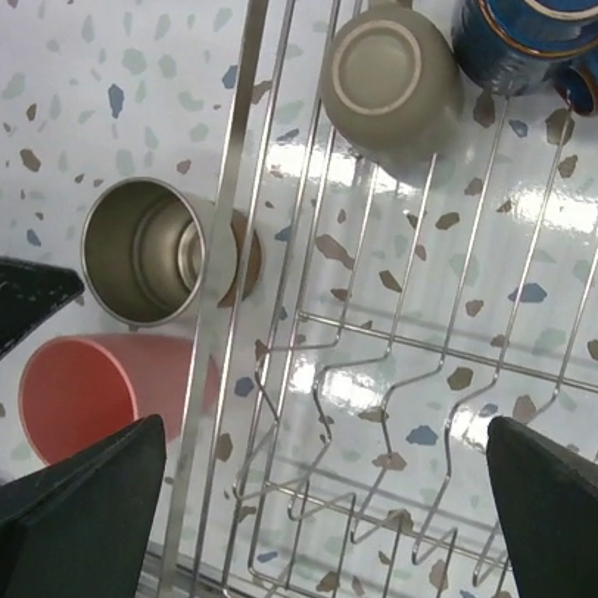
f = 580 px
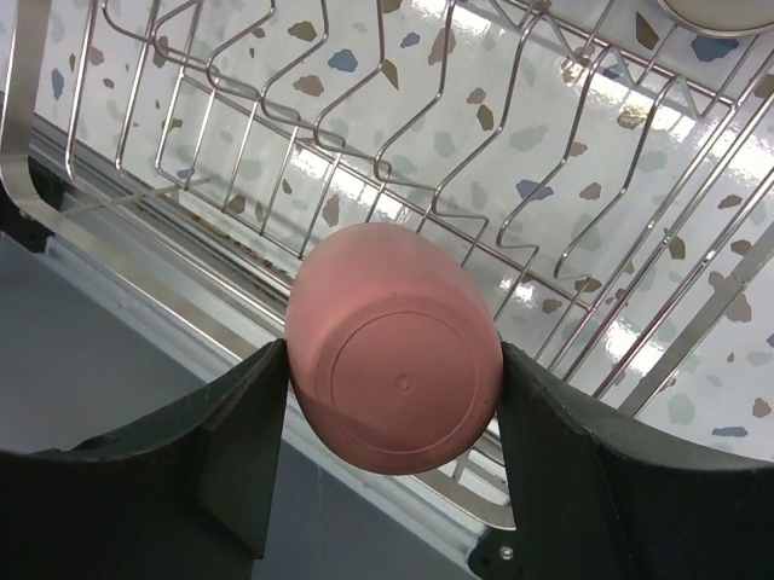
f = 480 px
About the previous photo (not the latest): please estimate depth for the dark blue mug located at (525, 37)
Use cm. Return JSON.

{"estimate_cm": 21.9}

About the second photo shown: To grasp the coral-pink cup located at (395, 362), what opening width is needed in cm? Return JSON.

{"estimate_cm": 5.5}

